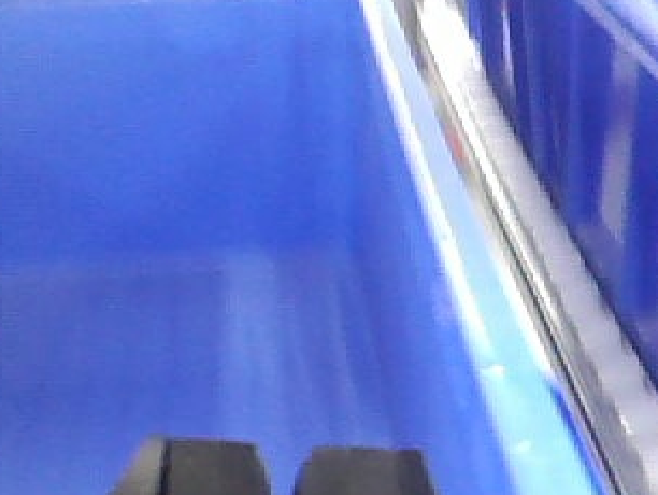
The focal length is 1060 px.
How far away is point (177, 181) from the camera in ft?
1.935

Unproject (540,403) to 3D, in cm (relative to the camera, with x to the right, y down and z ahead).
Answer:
(4.8, 3.6, 24.6)

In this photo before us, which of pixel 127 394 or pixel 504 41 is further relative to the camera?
pixel 504 41

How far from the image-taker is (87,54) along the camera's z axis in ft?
1.819

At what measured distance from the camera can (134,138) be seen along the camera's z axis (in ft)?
1.891

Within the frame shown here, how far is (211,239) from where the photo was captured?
60.7 centimetres

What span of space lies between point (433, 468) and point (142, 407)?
201 millimetres

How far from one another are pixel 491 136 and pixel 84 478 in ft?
1.382

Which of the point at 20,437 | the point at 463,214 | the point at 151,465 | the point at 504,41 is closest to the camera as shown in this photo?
the point at 151,465

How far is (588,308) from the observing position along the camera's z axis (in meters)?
0.585

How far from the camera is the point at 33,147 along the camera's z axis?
57.4cm

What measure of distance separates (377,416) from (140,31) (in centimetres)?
23.4

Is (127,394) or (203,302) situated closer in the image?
(127,394)

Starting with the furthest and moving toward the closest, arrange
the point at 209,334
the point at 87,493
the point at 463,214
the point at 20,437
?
the point at 209,334, the point at 20,437, the point at 87,493, the point at 463,214

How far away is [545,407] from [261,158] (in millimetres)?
363

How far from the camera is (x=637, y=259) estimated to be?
0.529 meters

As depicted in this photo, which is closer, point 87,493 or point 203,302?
point 87,493

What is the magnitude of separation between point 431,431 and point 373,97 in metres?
0.184

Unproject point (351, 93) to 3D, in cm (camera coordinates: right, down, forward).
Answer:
(1.2, -8.2, 56.8)

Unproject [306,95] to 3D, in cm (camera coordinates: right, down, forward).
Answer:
(-1.2, -8.1, 57.2)

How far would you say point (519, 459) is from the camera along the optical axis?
229 millimetres

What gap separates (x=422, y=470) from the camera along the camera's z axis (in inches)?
4.57

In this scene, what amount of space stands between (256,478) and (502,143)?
26.35 inches
